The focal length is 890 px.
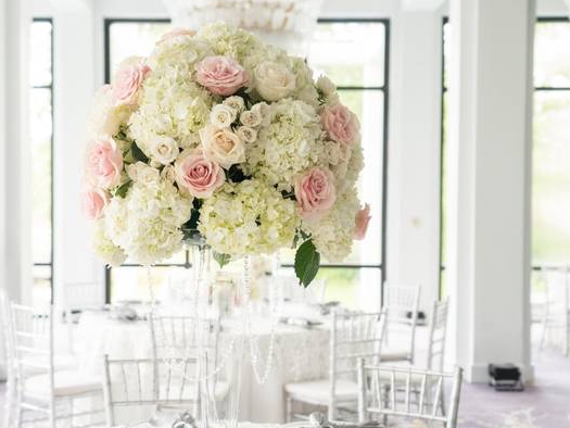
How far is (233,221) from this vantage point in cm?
205

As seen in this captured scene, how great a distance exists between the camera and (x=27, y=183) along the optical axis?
8082mm

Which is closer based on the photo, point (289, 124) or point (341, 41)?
point (289, 124)

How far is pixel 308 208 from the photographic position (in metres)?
2.08

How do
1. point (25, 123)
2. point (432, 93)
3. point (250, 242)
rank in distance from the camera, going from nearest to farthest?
1. point (250, 242)
2. point (25, 123)
3. point (432, 93)

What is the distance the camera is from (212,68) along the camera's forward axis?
2.08 meters

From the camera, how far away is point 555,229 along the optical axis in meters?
12.6

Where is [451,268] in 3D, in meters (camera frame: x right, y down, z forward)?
(1.51, 0.50, 8.19)

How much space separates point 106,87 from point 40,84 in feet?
31.8

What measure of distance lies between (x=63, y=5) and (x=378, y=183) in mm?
4530

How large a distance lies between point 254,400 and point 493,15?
13.9ft

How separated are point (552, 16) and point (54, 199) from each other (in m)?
6.71

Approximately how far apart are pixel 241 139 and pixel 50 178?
32.9 ft

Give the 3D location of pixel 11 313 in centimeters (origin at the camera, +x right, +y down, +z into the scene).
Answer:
(-172, 62, 550)

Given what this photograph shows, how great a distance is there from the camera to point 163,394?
5.09 metres

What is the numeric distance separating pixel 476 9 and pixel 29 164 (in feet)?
13.9

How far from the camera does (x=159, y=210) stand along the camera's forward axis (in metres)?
2.05

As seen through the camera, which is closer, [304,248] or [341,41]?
[304,248]

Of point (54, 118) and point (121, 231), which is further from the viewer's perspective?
point (54, 118)

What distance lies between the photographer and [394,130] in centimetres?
1141

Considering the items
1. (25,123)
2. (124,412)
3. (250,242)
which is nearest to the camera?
(250,242)

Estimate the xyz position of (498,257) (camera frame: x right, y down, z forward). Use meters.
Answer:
(1.88, 0.39, 7.94)

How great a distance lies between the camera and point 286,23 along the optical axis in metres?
7.65
